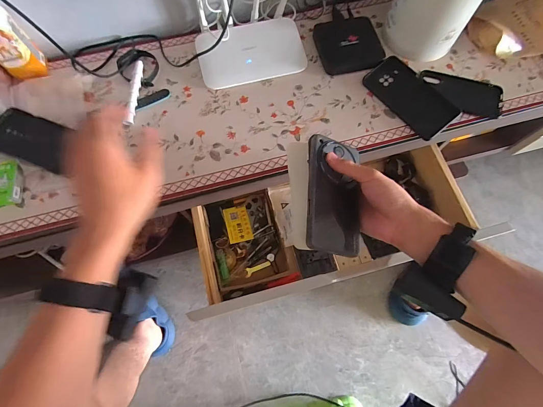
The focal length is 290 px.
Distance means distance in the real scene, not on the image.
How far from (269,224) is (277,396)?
0.45 metres

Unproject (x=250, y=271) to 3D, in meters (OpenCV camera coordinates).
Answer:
(-0.047, 0.155, 0.657)

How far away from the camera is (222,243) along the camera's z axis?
662mm

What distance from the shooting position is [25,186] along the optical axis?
47.0cm

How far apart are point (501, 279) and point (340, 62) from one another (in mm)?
438

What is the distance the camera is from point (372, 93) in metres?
0.54

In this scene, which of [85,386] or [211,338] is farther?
[211,338]

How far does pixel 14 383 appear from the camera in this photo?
22.1cm

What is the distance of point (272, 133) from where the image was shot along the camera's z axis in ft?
1.67

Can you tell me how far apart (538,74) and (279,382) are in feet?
2.94

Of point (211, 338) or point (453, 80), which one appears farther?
point (211, 338)

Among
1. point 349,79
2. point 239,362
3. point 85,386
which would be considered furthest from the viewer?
point 239,362

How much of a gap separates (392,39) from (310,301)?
0.66m

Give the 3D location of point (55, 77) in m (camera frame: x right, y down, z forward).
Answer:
(-0.366, -0.213, 0.490)

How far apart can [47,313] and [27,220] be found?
0.959 ft

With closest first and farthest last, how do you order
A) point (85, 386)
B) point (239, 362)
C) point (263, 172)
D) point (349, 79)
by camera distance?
point (85, 386), point (263, 172), point (349, 79), point (239, 362)

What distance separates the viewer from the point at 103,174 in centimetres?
29.1

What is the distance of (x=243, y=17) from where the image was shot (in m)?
0.61

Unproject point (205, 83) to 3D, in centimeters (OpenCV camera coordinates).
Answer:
(-12.3, -22.3, 54.0)

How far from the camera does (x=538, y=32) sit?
0.56 m

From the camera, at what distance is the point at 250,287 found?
640 millimetres

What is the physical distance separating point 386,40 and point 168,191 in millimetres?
512

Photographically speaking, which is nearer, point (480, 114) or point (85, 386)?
point (85, 386)
